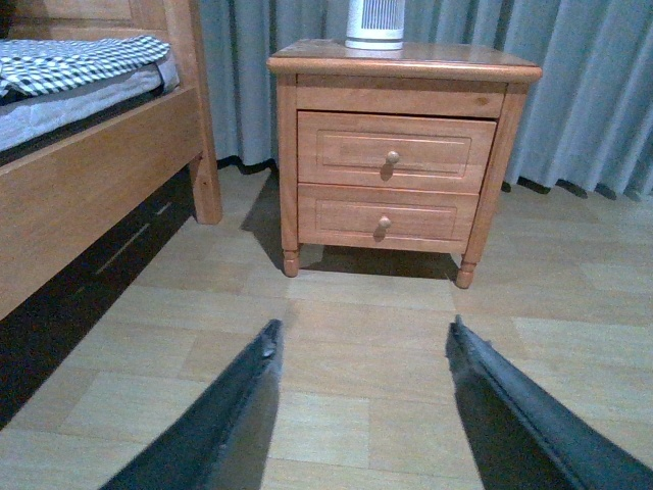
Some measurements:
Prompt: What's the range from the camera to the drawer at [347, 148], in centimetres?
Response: 80.0 centimetres.

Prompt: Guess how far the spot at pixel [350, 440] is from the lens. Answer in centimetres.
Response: 61.6 centimetres.

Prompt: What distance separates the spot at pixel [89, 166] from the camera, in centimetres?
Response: 61.4 centimetres.

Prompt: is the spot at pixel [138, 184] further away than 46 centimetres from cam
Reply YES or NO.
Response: YES.

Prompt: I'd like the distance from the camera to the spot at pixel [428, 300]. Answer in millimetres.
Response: 908 millimetres.

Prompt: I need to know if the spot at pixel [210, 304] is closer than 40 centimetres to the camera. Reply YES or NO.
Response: NO.

